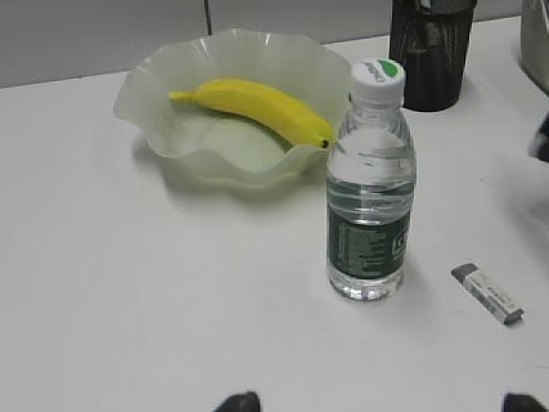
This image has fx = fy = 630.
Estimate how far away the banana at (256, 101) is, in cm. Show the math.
Physical size ≈ 3.5 cm
Edge pixels: (250, 120), (263, 84)
Apparent size = sqrt((263 - 250)^2 + (120 - 84)^2) = 38 px
Distance = focal length * physical size / apparent size = 630 * 3.5 / 38 = 58.0 cm
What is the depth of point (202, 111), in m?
0.61
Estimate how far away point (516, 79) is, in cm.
69.5
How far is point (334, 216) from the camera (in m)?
0.42
